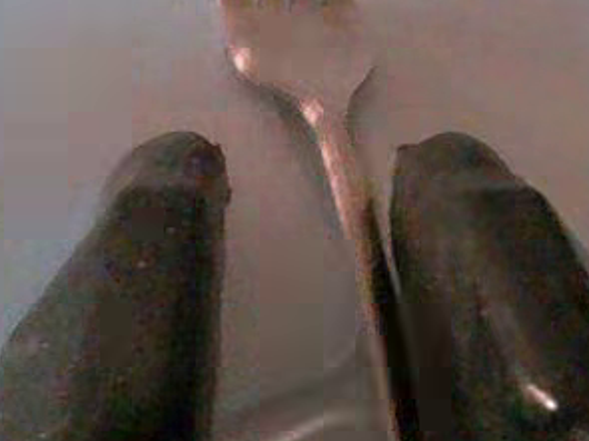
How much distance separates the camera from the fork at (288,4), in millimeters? Close to 129 mm.
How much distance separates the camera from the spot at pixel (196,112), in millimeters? Close to 112 mm.
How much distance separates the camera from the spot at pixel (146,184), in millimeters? Close to 88 mm.
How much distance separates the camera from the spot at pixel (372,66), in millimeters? Close to 125 mm.
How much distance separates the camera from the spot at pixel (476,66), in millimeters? Close to 132 mm.
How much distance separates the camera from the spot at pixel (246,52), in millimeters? Close to 120 mm.
